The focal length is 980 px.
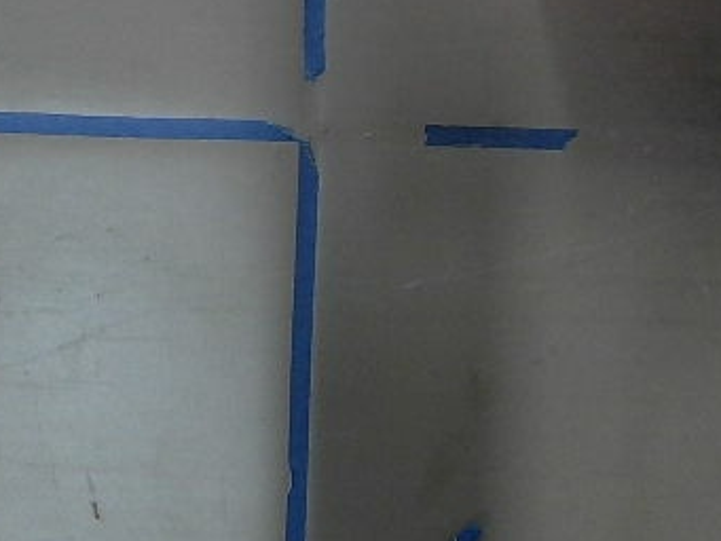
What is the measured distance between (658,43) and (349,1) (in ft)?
0.492

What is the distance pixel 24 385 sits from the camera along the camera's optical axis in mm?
479

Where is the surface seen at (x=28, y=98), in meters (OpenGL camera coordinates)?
(-0.159, 0.082, -0.456)

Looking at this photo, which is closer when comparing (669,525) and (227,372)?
(227,372)

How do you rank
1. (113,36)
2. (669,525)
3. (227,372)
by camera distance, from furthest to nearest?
(669,525) → (227,372) → (113,36)

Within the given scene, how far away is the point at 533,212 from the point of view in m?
0.489

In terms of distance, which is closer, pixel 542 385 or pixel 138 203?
pixel 138 203

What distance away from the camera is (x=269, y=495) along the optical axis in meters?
0.501

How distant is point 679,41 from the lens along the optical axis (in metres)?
0.481

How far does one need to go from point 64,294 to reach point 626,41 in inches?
11.78

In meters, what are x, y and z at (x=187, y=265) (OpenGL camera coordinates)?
(-0.085, 0.003, -0.477)

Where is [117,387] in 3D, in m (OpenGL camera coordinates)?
(-0.121, -0.059, -0.484)

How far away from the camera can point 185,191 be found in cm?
47.1

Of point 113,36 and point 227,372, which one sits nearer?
point 113,36

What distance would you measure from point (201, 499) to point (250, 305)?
104 mm

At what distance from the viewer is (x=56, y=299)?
47.4 centimetres

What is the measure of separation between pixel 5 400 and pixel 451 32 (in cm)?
28.4

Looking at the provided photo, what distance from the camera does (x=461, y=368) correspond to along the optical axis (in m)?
0.499

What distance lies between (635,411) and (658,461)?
0.030 meters

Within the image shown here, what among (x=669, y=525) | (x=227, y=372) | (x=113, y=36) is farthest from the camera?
(x=669, y=525)

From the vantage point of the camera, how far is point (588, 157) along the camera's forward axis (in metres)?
0.487

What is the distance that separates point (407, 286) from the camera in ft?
1.605
